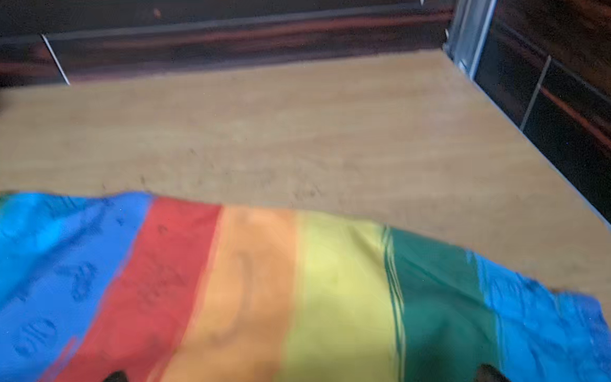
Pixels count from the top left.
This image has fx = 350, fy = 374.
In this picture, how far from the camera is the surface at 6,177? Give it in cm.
Approximately 27.9 cm
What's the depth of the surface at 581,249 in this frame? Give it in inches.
Approximately 9.1 in
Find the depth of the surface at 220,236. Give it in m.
Approximately 0.234 m
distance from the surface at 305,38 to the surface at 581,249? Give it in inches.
Approximately 13.8 in
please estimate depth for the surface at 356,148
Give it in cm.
Approximately 30.5 cm
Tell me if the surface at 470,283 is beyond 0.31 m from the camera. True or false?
False
